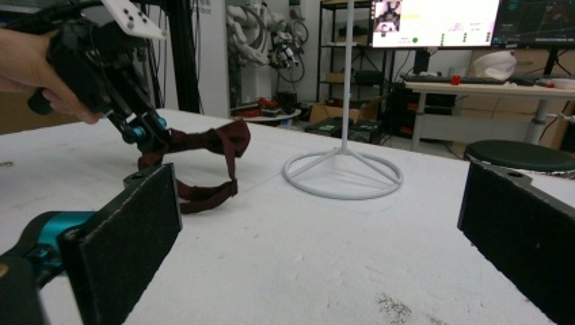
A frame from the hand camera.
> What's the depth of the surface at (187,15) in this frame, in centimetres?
135.6 centimetres or so.
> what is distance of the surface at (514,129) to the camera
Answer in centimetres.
Depth: 156.2 centimetres.
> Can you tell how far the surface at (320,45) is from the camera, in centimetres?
Its depth is about 303.1 centimetres.
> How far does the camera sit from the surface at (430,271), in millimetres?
The surface at (430,271) sits about 190 millimetres away.
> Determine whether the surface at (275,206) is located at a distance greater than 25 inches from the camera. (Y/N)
N
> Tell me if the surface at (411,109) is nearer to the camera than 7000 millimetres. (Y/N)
Y
